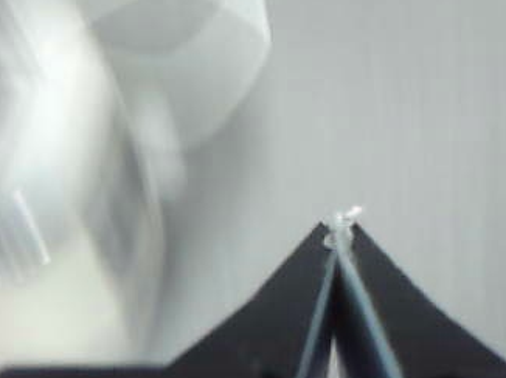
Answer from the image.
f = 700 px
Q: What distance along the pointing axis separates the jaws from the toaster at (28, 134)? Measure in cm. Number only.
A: 21.0
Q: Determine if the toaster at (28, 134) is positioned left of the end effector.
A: yes
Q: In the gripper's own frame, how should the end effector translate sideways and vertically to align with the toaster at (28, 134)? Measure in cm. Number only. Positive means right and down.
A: (-16.1, 7.1)
